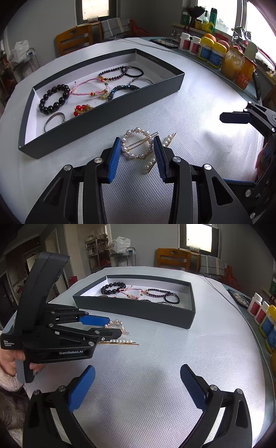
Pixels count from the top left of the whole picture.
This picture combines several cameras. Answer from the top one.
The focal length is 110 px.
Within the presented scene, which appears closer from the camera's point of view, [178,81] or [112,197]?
[112,197]

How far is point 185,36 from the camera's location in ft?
1.163

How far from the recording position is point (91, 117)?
118 mm

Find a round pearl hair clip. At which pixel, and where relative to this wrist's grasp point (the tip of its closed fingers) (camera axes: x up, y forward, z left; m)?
(137, 146), offset (-0.006, -0.002, 0.001)

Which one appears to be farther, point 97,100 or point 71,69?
point 71,69

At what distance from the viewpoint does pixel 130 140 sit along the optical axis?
13.4cm

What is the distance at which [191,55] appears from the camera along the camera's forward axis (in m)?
0.384

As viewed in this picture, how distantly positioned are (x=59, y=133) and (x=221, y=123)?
25.6 cm

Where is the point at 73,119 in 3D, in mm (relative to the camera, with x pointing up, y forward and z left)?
(-6, 102, 72)

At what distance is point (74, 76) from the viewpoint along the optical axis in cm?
21.4

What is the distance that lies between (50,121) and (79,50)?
450 mm

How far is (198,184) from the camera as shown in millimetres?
59

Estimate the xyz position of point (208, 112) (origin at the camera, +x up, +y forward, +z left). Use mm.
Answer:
(2, 169, -134)

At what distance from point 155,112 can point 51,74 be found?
1.234ft

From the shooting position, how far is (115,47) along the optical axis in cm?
39.0

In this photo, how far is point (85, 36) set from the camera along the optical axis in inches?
32.10

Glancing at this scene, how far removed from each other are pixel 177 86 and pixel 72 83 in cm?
23.6

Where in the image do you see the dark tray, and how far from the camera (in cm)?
(97, 117), 12.4 cm

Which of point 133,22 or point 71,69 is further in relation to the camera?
point 133,22

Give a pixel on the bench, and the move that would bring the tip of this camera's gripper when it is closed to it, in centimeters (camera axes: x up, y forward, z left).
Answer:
(198, 120), offset (2.3, 2.6, -10.1)
